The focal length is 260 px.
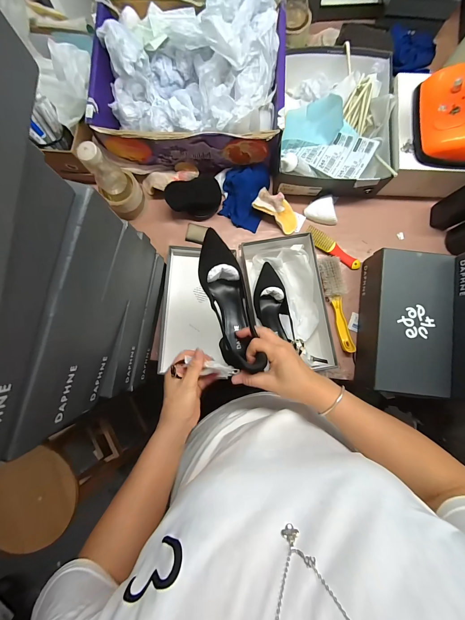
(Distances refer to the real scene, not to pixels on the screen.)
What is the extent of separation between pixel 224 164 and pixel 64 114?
35.9 centimetres

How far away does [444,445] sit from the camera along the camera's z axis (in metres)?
0.783

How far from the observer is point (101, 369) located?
0.432 m

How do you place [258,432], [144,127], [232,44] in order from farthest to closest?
[144,127], [232,44], [258,432]

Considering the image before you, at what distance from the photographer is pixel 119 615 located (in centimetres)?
18.2

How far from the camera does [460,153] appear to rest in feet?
1.753

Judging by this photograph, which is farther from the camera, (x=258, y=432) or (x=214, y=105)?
(x=214, y=105)

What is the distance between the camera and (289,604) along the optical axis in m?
0.169

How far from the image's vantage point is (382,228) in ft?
2.199

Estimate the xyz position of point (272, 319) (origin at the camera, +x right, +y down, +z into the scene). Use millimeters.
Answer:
(91, 21, 602)

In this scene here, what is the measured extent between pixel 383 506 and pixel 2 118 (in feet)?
1.300

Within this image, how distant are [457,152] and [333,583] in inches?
28.58

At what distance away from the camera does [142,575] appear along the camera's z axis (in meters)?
0.203

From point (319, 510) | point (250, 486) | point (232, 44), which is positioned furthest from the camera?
point (232, 44)

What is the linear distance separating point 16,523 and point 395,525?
90.8cm

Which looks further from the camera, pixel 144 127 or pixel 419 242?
pixel 419 242

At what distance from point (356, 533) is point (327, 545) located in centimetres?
2.5

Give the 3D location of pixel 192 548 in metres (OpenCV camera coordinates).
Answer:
(-0.031, 0.185, 0.205)

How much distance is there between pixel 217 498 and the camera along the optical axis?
0.799 feet

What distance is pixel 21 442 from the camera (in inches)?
10.88

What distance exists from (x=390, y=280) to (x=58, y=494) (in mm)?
965

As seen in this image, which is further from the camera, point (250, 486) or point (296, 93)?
point (296, 93)

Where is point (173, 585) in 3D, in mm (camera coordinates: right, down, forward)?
(-42, 193, 185)
